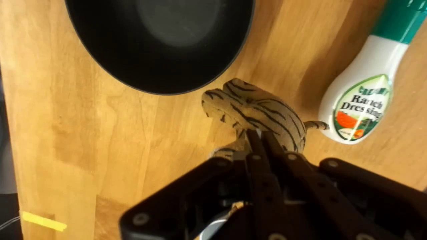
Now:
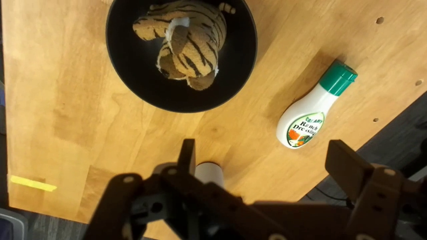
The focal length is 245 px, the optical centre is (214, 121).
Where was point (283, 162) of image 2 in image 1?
hidden
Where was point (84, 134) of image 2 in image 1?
[85, 154]
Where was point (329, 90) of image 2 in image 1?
[391, 37]
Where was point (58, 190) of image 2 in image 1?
[68, 229]
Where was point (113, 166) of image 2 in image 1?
[121, 194]
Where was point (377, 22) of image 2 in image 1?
out of view
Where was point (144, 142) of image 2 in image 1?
[151, 159]
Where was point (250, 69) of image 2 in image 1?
[251, 9]
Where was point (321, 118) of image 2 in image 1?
[385, 85]
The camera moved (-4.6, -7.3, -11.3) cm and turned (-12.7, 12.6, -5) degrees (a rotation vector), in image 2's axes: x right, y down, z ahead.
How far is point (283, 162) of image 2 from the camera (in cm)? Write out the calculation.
In image 1: hidden, so can't triangulate
Estimated depth ≈ 48.8 cm
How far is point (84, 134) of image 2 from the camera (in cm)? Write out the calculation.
In image 1: (85, 154)
Lens distortion: small
Corrected for the turn = (85, 154) rotated by (12.7, -12.6, 5) degrees = (5, 84)
Shift in x = 5 - 84 = -79 px
Pixels from centre = 5 - 214 = -209 px
Depth = (focal length · move right - pixels from centre · move ahead) / shift = (245 · (-4.6) - (-209) · (-11.3)) / (-79) = (-1127 - 2361.7) / (-79) = -3488.7 / (-79) = 44.2 cm
